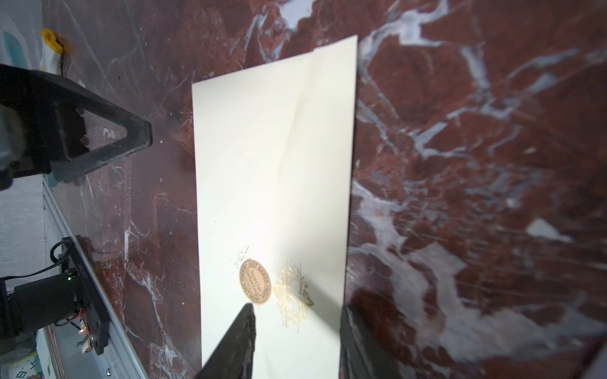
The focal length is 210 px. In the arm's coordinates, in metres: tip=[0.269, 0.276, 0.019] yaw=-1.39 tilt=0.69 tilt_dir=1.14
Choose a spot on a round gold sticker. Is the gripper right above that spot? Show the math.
Round gold sticker: pixel (256, 285)
Where the gripper would land: (311, 299)
Error right in the picture ≈ -0.037 m
Error up in the picture ≈ -0.004 m
Picture right, in the arm's axes = (cos(yaw), sin(yaw)) = (cos(-1.39), sin(-1.39)) = (0.180, -0.984)
Picture up, in the arm's axes = (-sin(yaw), cos(yaw)) = (0.984, 0.180)
Move = error right × picture right + error up × picture up = -0.037 × (0.180, -0.984) + (-0.004) × (0.984, 0.180) = (-0.011, 0.036) m
New position = tip + move = (0.269, 0.276) + (-0.011, 0.036) = (0.258, 0.312) m
Length of the move = √((-0.011)² + 0.036²) = 0.038 m
Lined up (within 0.02 m)? 0.038 ≥ 0.02, so no
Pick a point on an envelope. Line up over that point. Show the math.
Envelope: pixel (275, 112)
Where the gripper would land: (311, 299)
Error right in the picture ≈ -0.022 m
Error up in the picture ≈ 0.086 m
Picture right, in the arm's axes = (cos(yaw), sin(yaw)) = (cos(-1.39), sin(-1.39)) = (0.180, -0.984)
Picture up, in the arm's axes = (-sin(yaw), cos(yaw)) = (0.984, 0.180)
Move = error right × picture right + error up × picture up = -0.022 × (0.180, -0.984) + 0.086 × (0.984, 0.180) = (0.081, 0.037) m
New position = tip + move = (0.269, 0.276) + (0.081, 0.037) = (0.350, 0.313) m
Length of the move = √(0.081² + 0.037²) = 0.089 m
Lined up before moving (within 0.02 m)? 0.089 ≥ 0.02, so no
